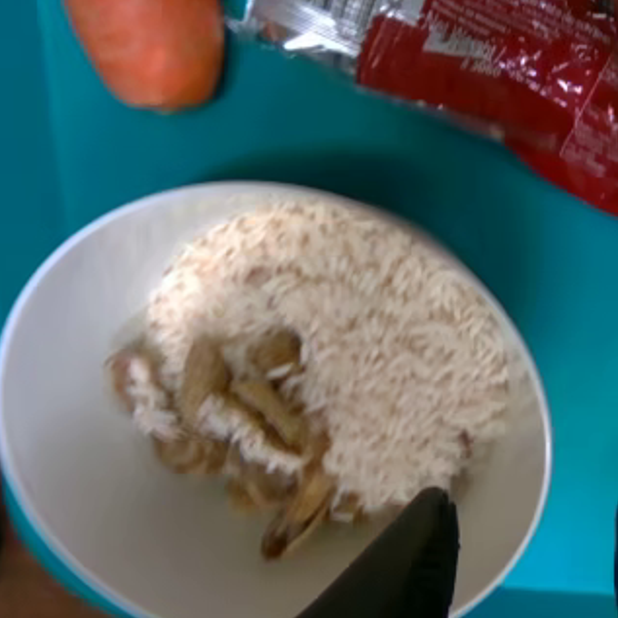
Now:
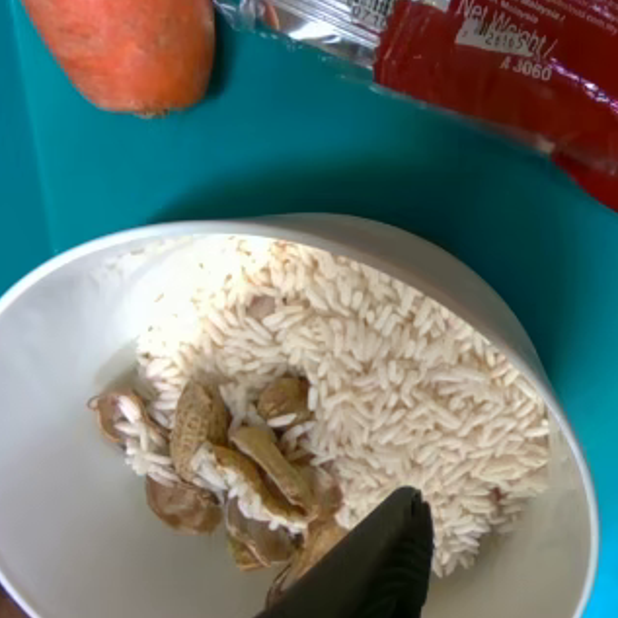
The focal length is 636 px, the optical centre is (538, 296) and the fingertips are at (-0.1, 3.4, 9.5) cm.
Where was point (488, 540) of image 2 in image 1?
[458, 480]
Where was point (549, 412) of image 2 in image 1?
[509, 361]
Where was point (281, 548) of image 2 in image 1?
[278, 490]
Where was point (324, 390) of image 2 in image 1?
[315, 345]
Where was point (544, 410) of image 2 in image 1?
[504, 358]
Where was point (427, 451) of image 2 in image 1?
[405, 397]
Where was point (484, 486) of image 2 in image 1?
[454, 429]
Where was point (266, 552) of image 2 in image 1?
[264, 493]
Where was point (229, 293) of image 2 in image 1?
[230, 265]
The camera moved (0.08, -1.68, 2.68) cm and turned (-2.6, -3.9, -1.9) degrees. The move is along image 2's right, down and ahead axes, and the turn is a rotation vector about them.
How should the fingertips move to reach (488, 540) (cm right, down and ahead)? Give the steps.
Same point in image 1: (458, 480)
Lens distortion: small
Corrected for the turn = (458, 480) rotated by (2.6, 3.9, 1.9) degrees = (497, 446)
Disparity in y = 446 - 540 = -94 px
Pixels from centre = 446 - 296 = 150 px
Depth = (focal length * move down - pixels from centre * move ahead) / disparity = (636 * (-1.68) - 150 * 2.68) / (-94) = (-1068.48 - 402) / (-94) = -1470.48 / (-94) = 15.6 cm
Right of the camera = (x - centre x) * depth / focal length = (488 - 538) * 15.6 / 636 = -1.2 cm
Down from the camera = (y - centre y) * depth / focal length = (540 - 296) * 15.6 / 636 = 6.0 cm
Offset = (right, down, depth) - fingertips = (-1.2, 6.0, 15.6) - (-0.1, 3.4, 9.5) = (-1.1, 2.6, 6.1) cm
Would closing now pinch that exact spot? no
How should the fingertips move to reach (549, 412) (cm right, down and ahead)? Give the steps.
Same point in image 1: (509, 361)
Lens distortion: small
Corrected for the turn = (509, 361) rotated by (2.6, 3.9, 1.9) degrees = (551, 332)
Disparity in y = 332 - 412 = -80 px
Pixels from centre = 332 - 296 = 36 px
Depth = (focal length * move down - pixels from centre * move ahead) / disparity = (636 * (-1.68) - 36 * 2.68) / (-80) = (-1068.48 - 96.48) / (-80) = -1164.96 / (-80) = 14.6 cm
Right of the camera = (x - centre x) * depth / focal length = (549 - 538) * 14.6 / 636 = 0.3 cm
Down from the camera = (y - centre y) * depth / focal length = (412 - 296) * 14.6 / 636 = 2.7 cm
Offset = (right, down, depth) - fingertips = (0.3, 2.7, 14.6) - (-0.1, 3.4, 9.5) = (0.4, -0.7, 5.1) cm
Would closing now pinch that exact spot? no
